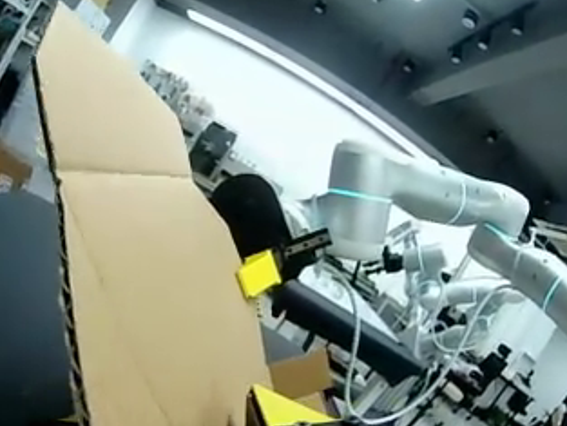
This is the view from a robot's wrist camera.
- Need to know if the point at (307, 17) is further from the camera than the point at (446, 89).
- yes
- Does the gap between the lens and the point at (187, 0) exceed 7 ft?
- yes
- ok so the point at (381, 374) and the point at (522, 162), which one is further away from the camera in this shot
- Looks like the point at (522, 162).
